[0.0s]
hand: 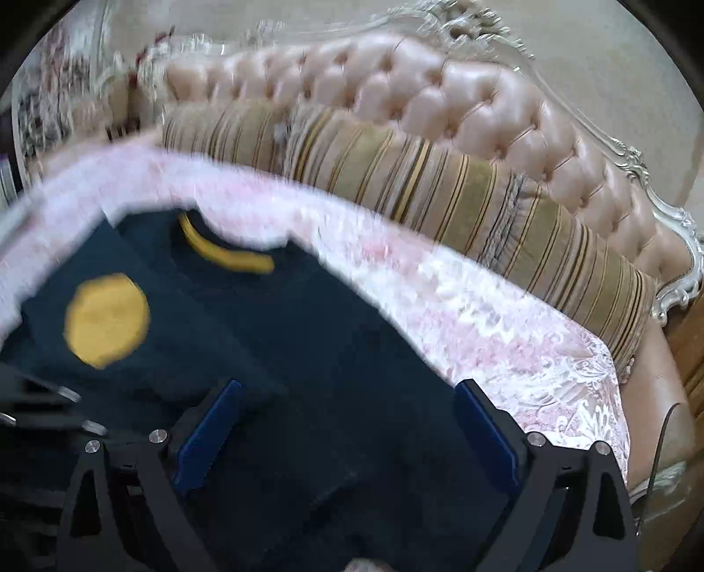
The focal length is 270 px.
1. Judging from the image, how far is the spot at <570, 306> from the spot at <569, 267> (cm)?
9.2 cm
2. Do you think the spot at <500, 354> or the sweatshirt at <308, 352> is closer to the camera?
The sweatshirt at <308, 352>
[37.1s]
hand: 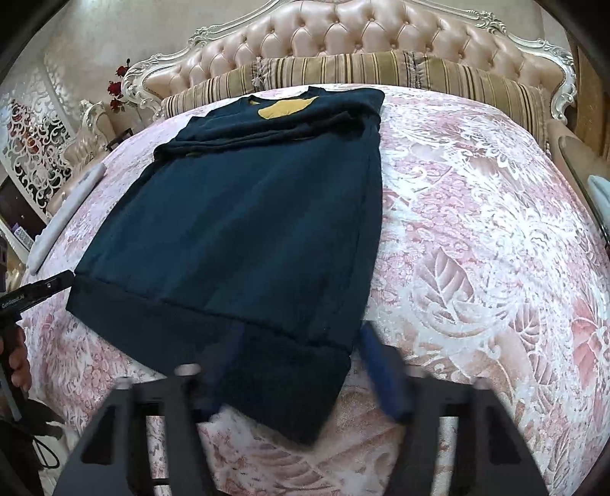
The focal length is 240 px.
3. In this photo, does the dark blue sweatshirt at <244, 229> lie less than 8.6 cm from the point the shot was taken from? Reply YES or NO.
NO
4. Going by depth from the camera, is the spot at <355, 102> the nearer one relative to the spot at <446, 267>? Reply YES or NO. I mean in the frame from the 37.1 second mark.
NO
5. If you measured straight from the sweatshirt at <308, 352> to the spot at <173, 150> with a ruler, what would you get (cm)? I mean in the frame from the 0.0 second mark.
87.6 cm
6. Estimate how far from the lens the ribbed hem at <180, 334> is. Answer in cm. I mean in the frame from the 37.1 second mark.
13.5 cm
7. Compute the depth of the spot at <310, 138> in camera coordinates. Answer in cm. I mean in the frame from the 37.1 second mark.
24.0 cm
